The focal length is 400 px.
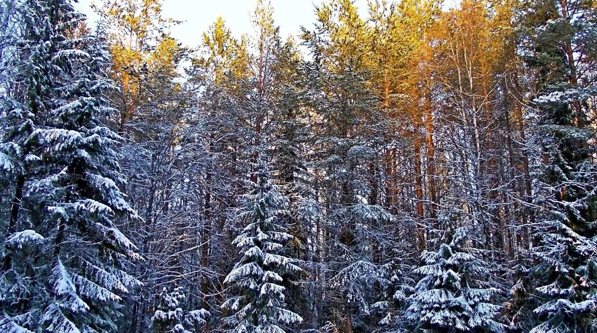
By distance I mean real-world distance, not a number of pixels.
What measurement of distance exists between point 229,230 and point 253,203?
3.83 meters

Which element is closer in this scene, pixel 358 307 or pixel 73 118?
pixel 73 118

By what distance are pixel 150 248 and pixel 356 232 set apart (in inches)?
270

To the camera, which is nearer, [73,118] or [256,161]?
[73,118]

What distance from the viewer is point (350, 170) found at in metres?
14.2

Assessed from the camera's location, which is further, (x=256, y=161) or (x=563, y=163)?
(x=256, y=161)

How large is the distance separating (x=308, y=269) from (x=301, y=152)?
14.8ft

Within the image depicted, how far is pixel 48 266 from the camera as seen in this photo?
897 cm

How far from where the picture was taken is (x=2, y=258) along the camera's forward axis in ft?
28.1

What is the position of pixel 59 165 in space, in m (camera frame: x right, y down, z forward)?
(-5.68, -0.04, 9.68)

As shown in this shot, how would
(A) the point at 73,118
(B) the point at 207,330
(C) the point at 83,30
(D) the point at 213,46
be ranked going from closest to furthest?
(A) the point at 73,118 < (C) the point at 83,30 < (B) the point at 207,330 < (D) the point at 213,46

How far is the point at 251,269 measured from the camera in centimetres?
1222

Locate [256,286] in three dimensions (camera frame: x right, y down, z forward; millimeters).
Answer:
(-1234, 3576, 12075)

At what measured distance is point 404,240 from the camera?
583 inches

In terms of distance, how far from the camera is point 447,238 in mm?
10752

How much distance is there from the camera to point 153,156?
13.9 metres

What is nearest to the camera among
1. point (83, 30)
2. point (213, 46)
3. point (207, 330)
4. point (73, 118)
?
point (73, 118)

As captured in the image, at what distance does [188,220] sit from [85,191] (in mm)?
5235

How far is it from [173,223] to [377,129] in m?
7.95

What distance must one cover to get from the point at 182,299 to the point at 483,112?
39.0 feet

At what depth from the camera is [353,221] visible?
1393cm

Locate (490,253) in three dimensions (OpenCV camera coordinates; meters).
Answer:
(6.12, 2.77, 12.55)

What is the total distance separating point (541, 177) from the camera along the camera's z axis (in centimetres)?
1249
